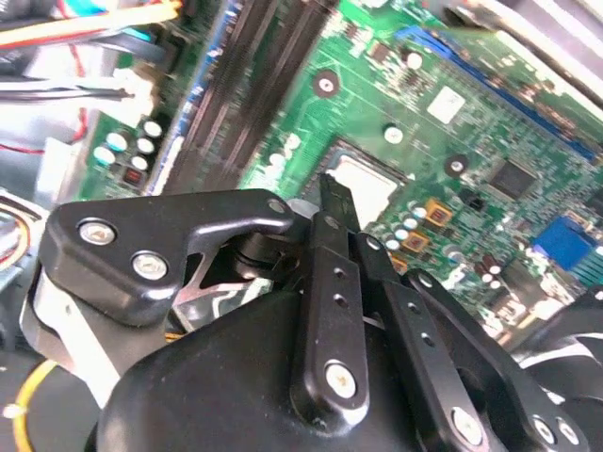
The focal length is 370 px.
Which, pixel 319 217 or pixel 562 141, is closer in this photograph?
pixel 319 217

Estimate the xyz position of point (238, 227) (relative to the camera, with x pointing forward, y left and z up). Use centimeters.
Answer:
(10.2, 1.7, -0.1)

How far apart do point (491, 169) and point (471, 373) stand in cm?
11.9

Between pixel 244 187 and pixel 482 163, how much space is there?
0.118 meters

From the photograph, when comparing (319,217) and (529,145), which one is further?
(529,145)

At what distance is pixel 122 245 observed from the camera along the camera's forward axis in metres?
0.074

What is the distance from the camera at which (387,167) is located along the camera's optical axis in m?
0.180

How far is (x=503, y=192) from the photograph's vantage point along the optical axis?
187 mm

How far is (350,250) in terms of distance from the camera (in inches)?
4.93

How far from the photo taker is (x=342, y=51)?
15.6cm

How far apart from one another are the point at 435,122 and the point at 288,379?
143 mm

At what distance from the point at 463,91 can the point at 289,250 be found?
0.369 feet

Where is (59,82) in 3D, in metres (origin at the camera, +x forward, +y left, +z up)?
(0.121, 0.079, 0.046)

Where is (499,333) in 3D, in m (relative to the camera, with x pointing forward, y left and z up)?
(0.229, -0.124, -0.069)

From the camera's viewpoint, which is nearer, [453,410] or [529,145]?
[453,410]

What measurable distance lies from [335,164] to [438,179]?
54 mm

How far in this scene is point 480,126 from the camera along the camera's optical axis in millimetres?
173

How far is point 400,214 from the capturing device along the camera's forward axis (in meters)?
0.195

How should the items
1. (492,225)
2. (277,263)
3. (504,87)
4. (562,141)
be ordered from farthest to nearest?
(492,225) → (562,141) → (504,87) → (277,263)

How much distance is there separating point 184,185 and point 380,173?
94 millimetres

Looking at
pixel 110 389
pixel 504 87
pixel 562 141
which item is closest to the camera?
pixel 110 389

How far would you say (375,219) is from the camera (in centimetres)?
19.3

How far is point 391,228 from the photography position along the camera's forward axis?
19.8cm
